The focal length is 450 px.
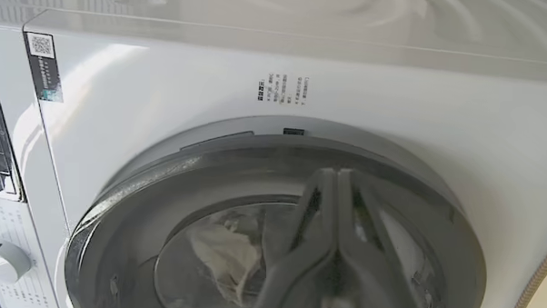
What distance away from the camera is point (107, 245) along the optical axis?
1.511 ft

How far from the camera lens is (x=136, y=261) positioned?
0.496 m

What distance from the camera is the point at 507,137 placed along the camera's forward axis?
408 millimetres

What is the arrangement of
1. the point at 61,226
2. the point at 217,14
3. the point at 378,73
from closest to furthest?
the point at 378,73, the point at 217,14, the point at 61,226

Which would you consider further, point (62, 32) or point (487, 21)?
point (487, 21)

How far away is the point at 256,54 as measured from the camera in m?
0.379

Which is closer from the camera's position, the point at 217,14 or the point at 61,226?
the point at 217,14

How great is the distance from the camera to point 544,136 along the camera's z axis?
404 millimetres

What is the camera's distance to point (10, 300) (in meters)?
0.610

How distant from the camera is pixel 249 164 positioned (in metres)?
0.390

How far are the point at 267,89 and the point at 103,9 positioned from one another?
17.4cm

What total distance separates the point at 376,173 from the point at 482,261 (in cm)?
16.3

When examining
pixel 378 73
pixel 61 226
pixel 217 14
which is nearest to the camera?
pixel 378 73

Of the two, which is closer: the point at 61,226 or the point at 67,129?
the point at 67,129

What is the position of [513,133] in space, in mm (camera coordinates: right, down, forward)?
(231, -19, 404)

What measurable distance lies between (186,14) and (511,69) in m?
0.311

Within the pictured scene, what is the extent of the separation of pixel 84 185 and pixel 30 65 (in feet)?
0.432

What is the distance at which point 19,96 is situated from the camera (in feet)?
1.388

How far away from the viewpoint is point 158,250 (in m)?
0.497

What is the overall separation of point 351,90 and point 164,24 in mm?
177

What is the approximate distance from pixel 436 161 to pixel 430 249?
0.294 feet

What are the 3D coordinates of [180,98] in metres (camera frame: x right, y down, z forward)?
(-0.081, -0.050, 0.408)

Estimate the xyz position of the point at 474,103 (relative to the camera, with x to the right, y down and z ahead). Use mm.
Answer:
(185, -46, 389)
